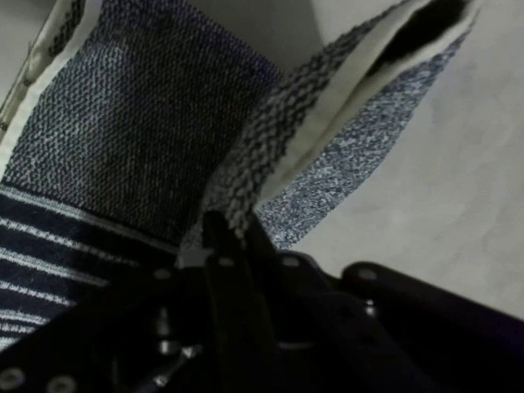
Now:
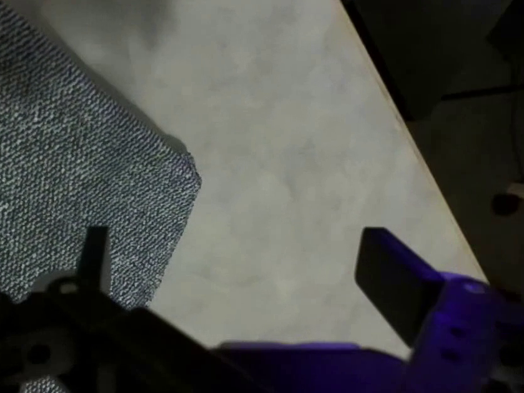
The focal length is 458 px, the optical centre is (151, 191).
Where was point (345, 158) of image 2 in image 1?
[501, 90]
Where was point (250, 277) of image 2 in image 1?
[364, 208]
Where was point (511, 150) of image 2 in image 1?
out of view
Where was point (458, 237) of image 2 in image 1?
out of view
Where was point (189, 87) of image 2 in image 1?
out of view
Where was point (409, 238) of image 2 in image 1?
out of view
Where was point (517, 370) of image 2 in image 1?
on the gripper
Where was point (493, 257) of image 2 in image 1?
out of view
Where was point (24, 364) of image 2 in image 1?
on the gripper
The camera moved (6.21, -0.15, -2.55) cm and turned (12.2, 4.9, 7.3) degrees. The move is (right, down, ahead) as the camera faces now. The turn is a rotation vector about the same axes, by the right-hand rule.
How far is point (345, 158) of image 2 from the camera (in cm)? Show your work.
Same point in image 1: (501, 90)
Lens distortion: small
Corrected for the turn = (501, 90) rotated by (-12.2, -4.9, -7.3) degrees = (425, 154)
Disparity in x = 425 − 345 = 80 px
Pixels from centre = 425 − 151 = 274 px
Depth = (focal length × move right − pixels from centre × move ahead) ÷ disparity = (458 × 6.21 − 274 × (-2.55)) ÷ 80 = (2844.18 − (-698.7)) ÷ 80 = 3542.88 ÷ 80 = 44.3 cm
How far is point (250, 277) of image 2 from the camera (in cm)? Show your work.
Same point in image 1: (364, 208)
Lens distortion: small
Corrected for the turn = (364, 208) rotated by (-12.2, -4.9, -7.3) degrees = (329, 280)
Disparity in x = 329 − 250 = 79 px
Pixels from centre = 329 − 151 = 178 px
Depth = (focal length × move right − pixels from centre × move ahead) ÷ disparity = (458 × 6.21 − 178 × (-2.55)) ÷ 79 = (2844.18 − (-453.9)) ÷ 79 = 3298.08 ÷ 79 = 41.7 cm
